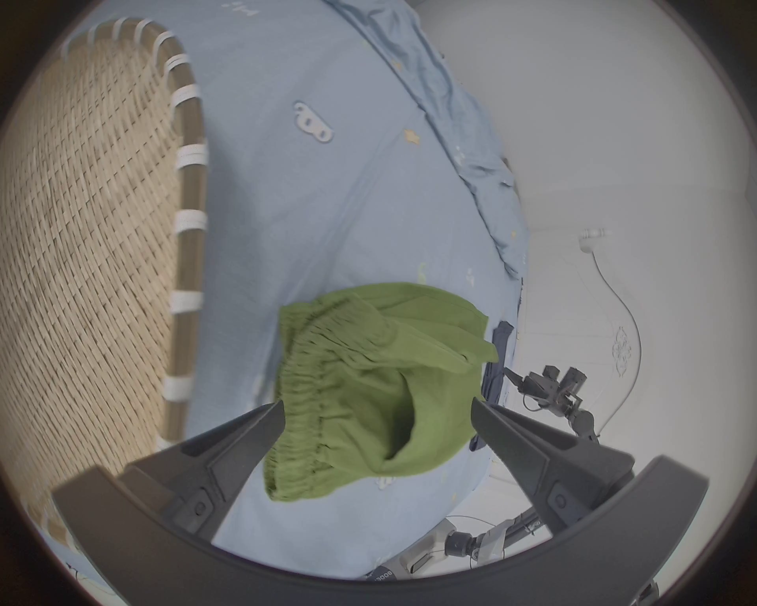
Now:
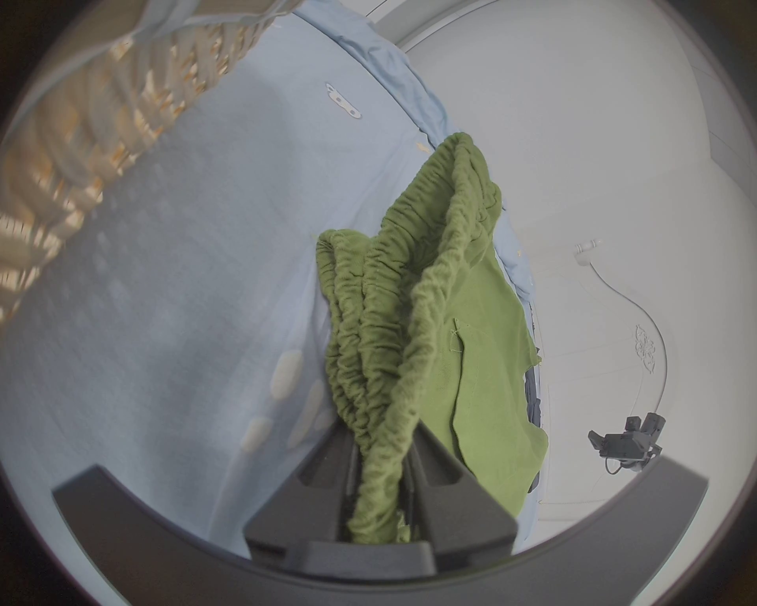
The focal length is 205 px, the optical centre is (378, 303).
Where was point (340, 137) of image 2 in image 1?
[301, 188]
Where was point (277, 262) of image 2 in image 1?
[258, 330]
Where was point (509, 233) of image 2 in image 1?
[507, 213]
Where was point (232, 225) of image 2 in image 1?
[231, 317]
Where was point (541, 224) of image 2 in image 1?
[554, 197]
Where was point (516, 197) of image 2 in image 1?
[534, 165]
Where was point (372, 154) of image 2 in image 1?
[335, 190]
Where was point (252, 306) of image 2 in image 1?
[249, 356]
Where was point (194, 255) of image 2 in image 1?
[218, 340]
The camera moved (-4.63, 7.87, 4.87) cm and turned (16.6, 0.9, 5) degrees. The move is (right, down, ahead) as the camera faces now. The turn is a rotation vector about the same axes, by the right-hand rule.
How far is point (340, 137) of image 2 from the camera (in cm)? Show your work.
Match in image 1: (301, 188)
Lens distortion: too large to triangulate
Depth ≈ 12.5 cm
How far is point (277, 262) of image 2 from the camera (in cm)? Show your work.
Match in image 1: (258, 330)
Lens distortion: too large to triangulate
Depth ≈ 7.1 cm
